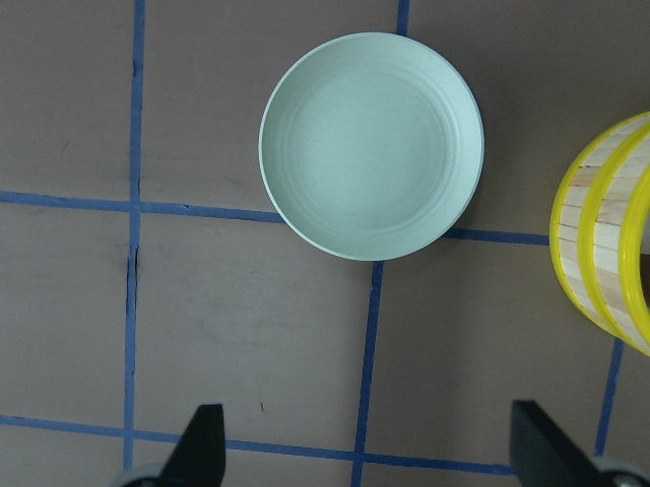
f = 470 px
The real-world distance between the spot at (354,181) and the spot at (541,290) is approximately 21 cm.
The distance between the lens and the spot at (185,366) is 48 cm.
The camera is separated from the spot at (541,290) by 46 cm.
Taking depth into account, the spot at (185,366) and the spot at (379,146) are 29 cm apart.
